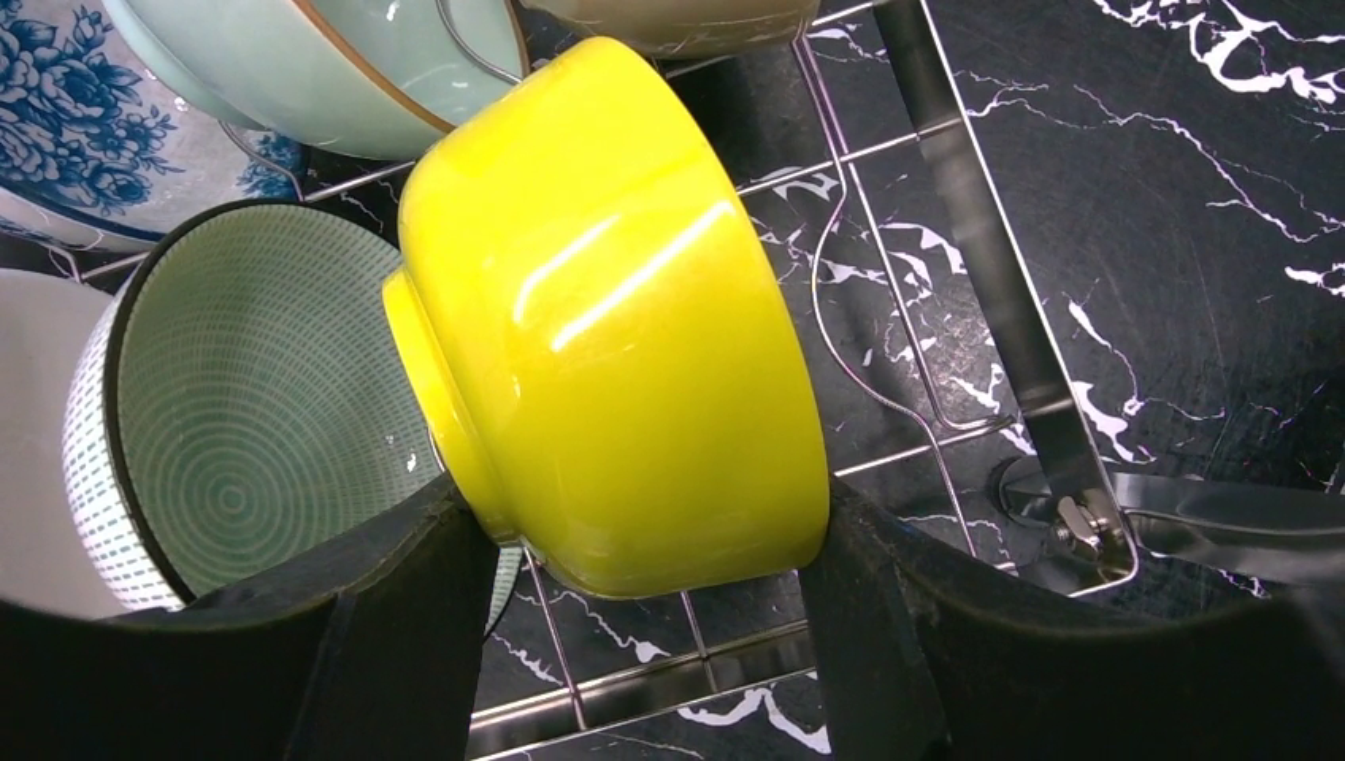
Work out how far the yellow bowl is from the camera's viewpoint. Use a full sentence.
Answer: The camera is separated from the yellow bowl by 93 mm.
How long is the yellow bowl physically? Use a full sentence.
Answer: The overall length of the yellow bowl works out to 86 mm.
